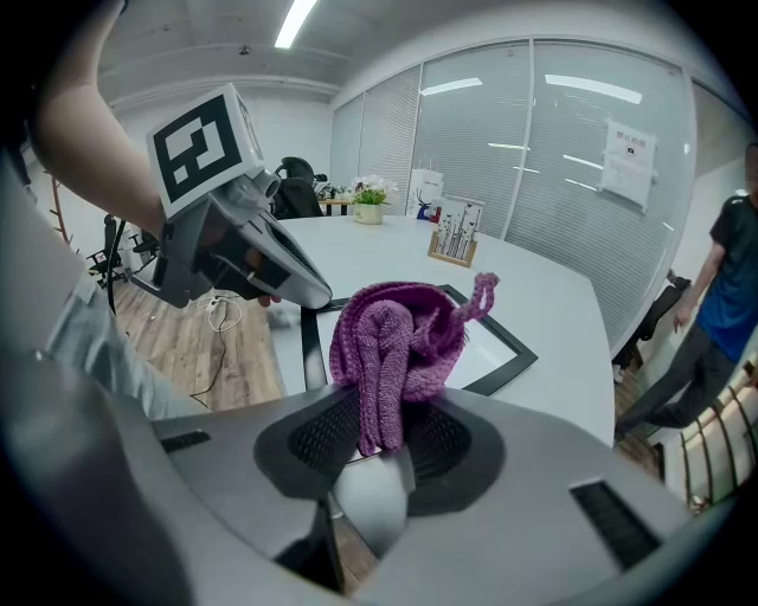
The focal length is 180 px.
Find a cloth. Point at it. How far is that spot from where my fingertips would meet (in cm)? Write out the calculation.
Where the fingertips would meet: at (370, 381), depth ≈ 10.7 cm
Cloth: at (391, 340), depth ≈ 8.9 cm
Ahead = object depth - fingertip depth = 8.9 - 10.7 = -1.8 cm
Right of the fingertips ≈ 1.2 cm
Down from the fingertips ≈ -3.1 cm
Distance = √(ahead² + right² + down²) = √((-1.8)² + 1.2² + (-3.1)²) = 3.8 cm
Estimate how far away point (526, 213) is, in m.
0.958
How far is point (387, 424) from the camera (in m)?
0.088
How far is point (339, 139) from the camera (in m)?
2.407
